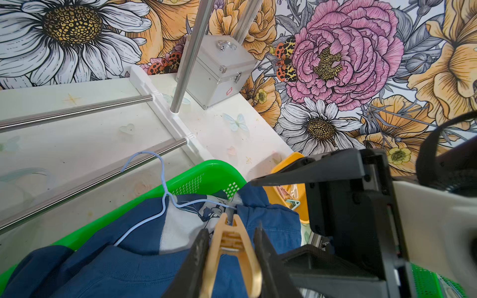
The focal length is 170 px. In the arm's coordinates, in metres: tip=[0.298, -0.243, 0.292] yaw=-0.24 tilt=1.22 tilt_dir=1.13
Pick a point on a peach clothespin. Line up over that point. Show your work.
Peach clothespin: at (232, 247)
Going straight down, the gripper lands at: (233, 238)
Error right in the image ≈ -0.003 m
Error up in the image ≈ -0.005 m
Image right, in the arm's axes = (cos(yaw), sin(yaw)) = (cos(-0.24), sin(-0.24)) = (0.971, -0.238)
Image up, in the arm's axes = (-sin(yaw), cos(yaw)) = (0.238, 0.971)
Move = error right × image right + error up × image up = -0.003 × (0.971, -0.238) + (-0.005) × (0.238, 0.971) = (-0.004, -0.004) m
New position = tip + move = (0.298, -0.243) + (-0.004, -0.004) = (0.294, -0.247) m
Length of the move = √((-0.004)² + (-0.004)²) = 0.006 m
Already lined up (within 0.02 m)? 0.006 < 0.02, so yes
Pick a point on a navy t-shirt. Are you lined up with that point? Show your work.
Navy t-shirt: at (108, 273)
Going straight down, the gripper lands at: (233, 238)
Error right in the image ≈ -0.063 m
Error up in the image ≈ -0.006 m
Image right, in the arm's axes = (cos(yaw), sin(yaw)) = (cos(-0.24), sin(-0.24)) = (0.971, -0.238)
Image up, in the arm's axes = (-sin(yaw), cos(yaw)) = (0.238, 0.971)
Move = error right × image right + error up × image up = -0.063 × (0.971, -0.238) + (-0.006) × (0.238, 0.971) = (-0.063, 0.009) m
New position = tip + move = (0.298, -0.243) + (-0.063, 0.009) = (0.235, -0.234) m
Length of the move = √((-0.063)² + 0.009²) = 0.064 m
Lined up (within 0.02 m)? 0.064 ≥ 0.02, so no
